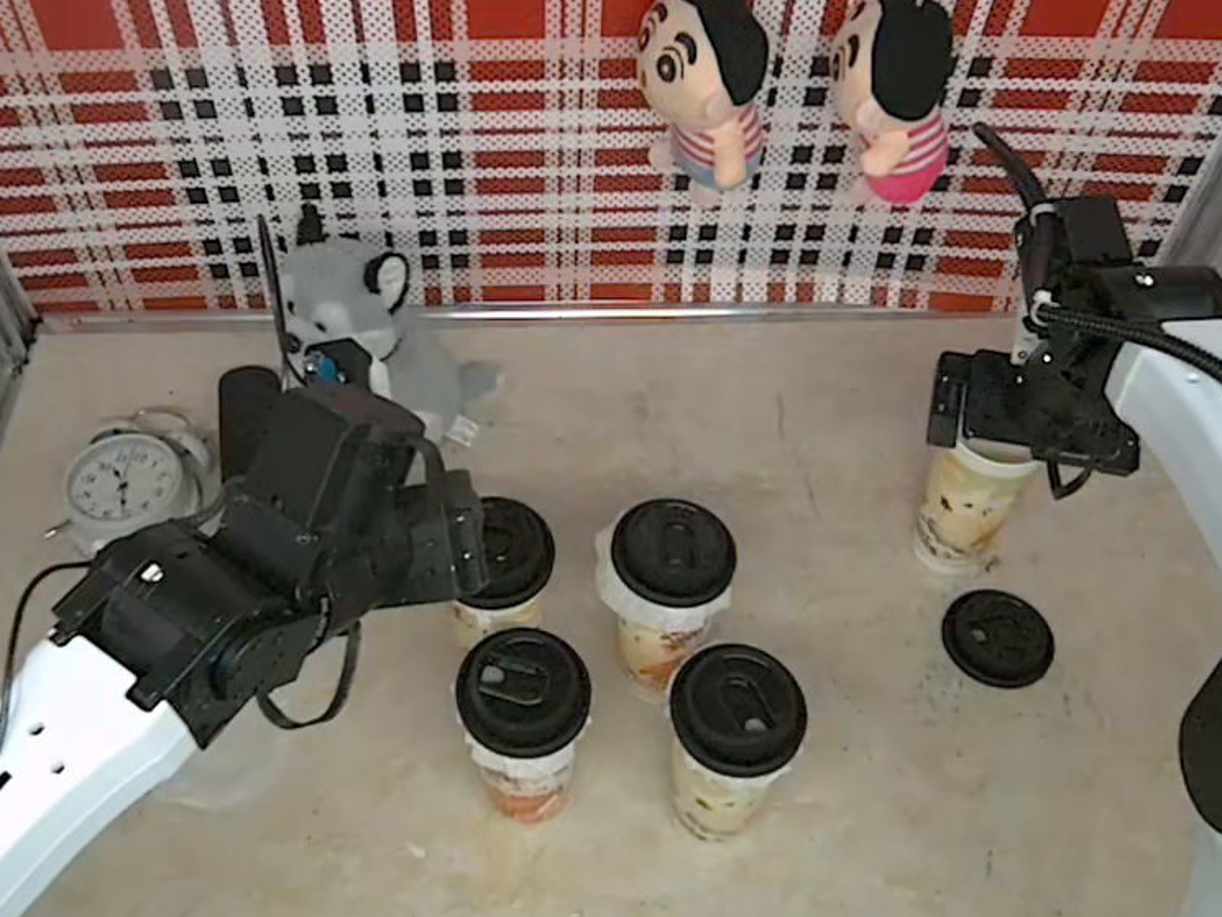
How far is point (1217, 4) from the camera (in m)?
1.012
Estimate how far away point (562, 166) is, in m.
1.162
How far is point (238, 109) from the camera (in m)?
1.096
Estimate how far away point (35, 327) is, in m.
1.269
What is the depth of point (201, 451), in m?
1.078
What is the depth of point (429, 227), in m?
1.217
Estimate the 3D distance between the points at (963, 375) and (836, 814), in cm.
34.9
